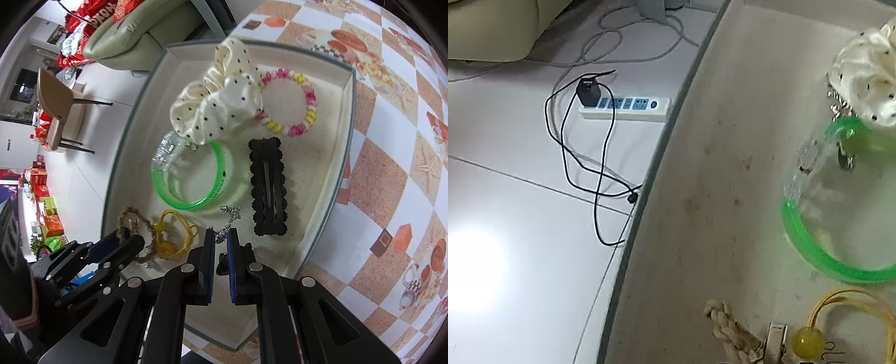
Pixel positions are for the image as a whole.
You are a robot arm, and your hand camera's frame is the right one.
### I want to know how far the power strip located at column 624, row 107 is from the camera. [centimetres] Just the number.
94.8

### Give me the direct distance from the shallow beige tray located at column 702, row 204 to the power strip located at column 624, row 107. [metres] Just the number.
0.815

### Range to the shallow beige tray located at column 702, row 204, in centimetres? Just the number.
17.1

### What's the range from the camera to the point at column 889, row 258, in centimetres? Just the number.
15.2

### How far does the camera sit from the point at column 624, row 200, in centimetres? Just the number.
86.0

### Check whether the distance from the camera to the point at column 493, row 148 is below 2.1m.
yes

